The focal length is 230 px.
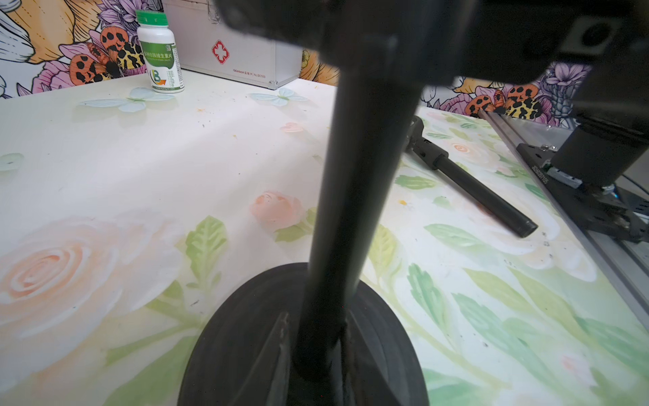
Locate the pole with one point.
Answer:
(355, 197)

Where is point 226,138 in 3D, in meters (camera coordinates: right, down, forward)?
(-0.121, -0.073, 0.303)

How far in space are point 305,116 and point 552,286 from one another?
1.167 ft

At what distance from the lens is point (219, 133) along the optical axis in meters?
0.311

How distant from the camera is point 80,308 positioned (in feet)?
0.424

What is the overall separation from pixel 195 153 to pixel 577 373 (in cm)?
35.2

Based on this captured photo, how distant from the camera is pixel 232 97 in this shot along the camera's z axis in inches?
16.52

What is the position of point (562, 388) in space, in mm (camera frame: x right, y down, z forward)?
(135, 99, 126)

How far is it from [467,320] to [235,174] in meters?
0.231

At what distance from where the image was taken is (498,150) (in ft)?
1.235

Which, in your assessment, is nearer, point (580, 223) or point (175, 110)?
point (580, 223)

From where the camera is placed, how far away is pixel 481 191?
0.243 metres

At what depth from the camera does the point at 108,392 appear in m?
0.104

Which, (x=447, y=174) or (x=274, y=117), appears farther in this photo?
(x=274, y=117)

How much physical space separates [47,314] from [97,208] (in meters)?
0.086

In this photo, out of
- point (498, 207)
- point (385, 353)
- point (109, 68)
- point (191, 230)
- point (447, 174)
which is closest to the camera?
point (385, 353)

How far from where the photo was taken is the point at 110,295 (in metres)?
0.136

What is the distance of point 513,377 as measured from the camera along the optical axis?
12.7 cm
